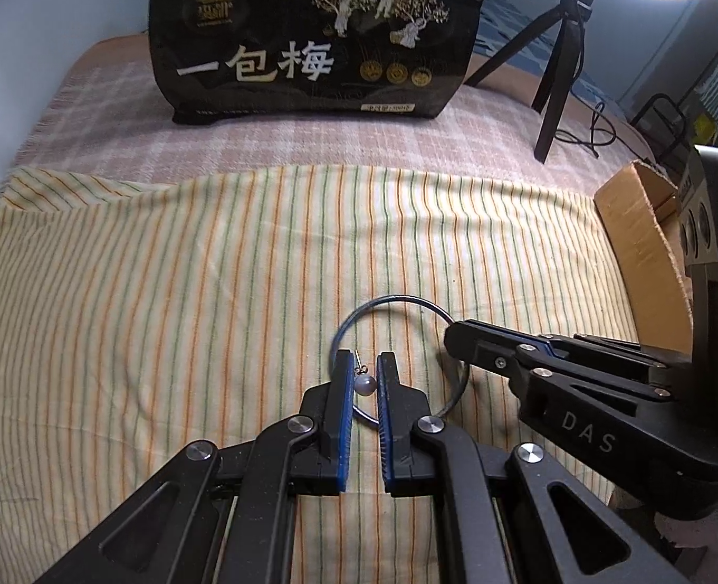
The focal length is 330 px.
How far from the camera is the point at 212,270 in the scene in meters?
0.162

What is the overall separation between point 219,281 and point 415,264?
11.1 centimetres

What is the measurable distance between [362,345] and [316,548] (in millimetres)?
109

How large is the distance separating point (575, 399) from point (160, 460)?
17.2 cm

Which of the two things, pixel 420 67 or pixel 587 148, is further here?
pixel 587 148

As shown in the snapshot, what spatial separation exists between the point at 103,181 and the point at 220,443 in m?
0.191

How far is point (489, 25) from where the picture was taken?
0.520 meters

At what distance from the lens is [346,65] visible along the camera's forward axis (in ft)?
0.641

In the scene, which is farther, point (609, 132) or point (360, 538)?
point (609, 132)

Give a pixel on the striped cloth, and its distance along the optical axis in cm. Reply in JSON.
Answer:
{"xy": [151, 315], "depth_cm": 14.5}

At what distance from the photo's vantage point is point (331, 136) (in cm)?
22.2

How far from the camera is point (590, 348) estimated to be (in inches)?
4.94

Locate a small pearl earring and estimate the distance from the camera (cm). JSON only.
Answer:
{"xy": [365, 385], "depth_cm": 12.2}

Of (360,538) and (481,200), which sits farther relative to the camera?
(481,200)

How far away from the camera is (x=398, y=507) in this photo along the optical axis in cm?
13.5

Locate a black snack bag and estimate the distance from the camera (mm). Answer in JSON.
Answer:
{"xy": [309, 35], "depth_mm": 169}

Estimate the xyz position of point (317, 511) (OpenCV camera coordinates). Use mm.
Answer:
(-20, 104, 128)

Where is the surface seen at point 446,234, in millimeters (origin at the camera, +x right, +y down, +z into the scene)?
(56, -36, 202)

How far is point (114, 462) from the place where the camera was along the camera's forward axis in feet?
0.365

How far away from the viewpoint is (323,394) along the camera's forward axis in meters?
0.096
